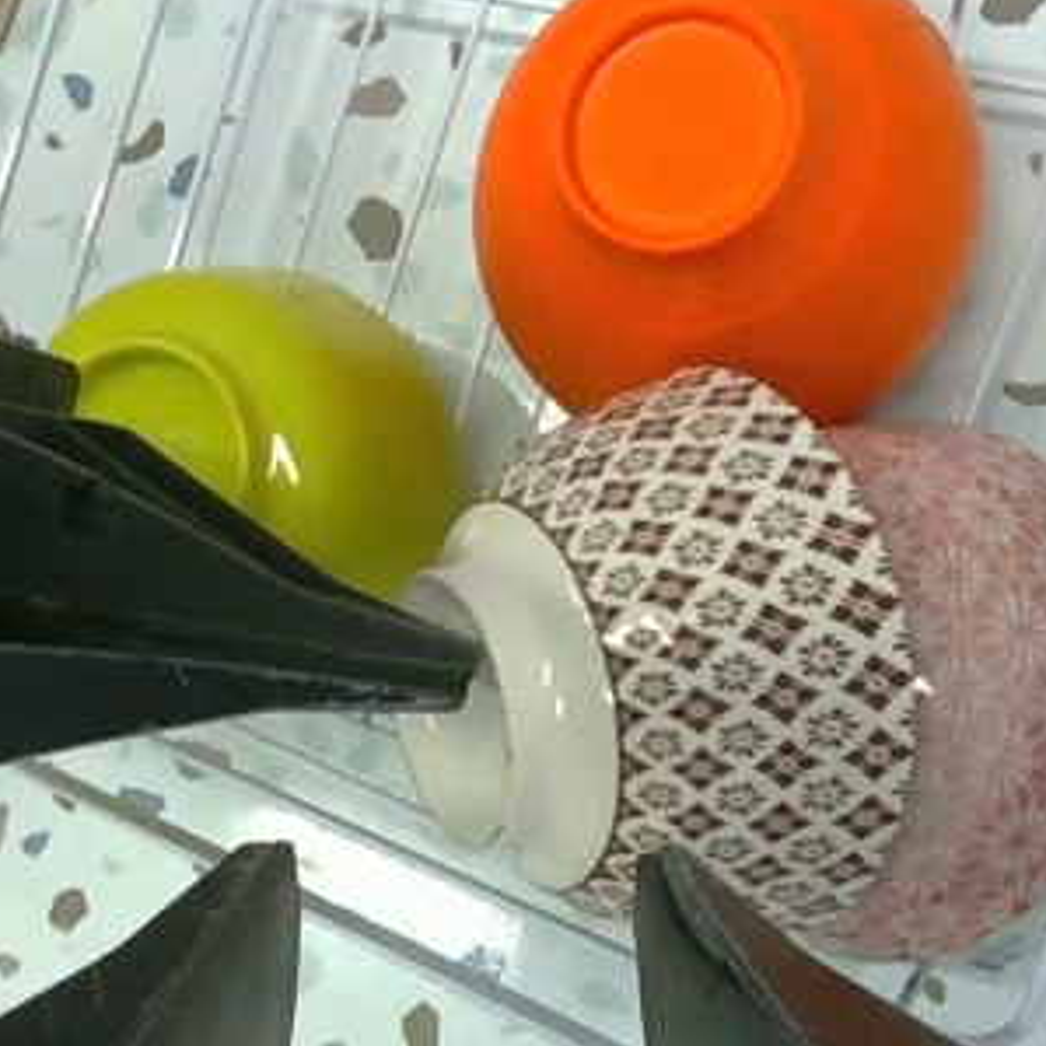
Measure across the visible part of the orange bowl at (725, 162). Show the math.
True size ≈ 10.5 cm
Opposite edges: (481, 164), (981, 186)
Apparent size = √((981 − 481)² + (186 − 164)²) = 500 px
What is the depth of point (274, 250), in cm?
40.6
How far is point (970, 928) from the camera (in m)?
0.263
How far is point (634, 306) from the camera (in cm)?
27.8
